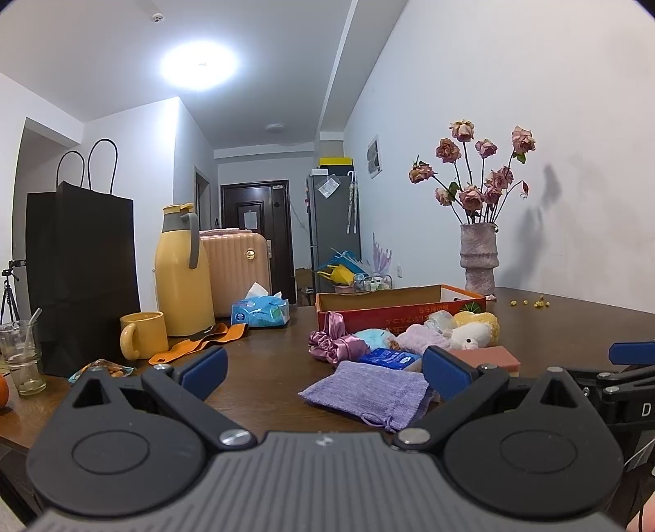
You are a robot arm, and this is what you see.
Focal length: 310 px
The range from the camera to the blue tissue packet near (389, 358) is 15.4 inches.
The yellow mug near (143, 335) lies at roughly 18.5 inches from the camera.
Comparing how far the black paper bag near (82, 278) and point (393, 397) are from the camera, the farther is the black paper bag near (82, 278).
The z-distance from the camera to the tissue pack near (259, 310) is 27.2 inches.
As the crow flies, the yellow mug near (143, 335) to the black paper bag near (82, 278) is 6.0 inches.
The camera sees the yellow thermos near (182, 269) at a depth of 24.4 inches.
Of the purple knit pouch near (368, 388) and the white plush near (470, 334), the one farther from the camera is the white plush.
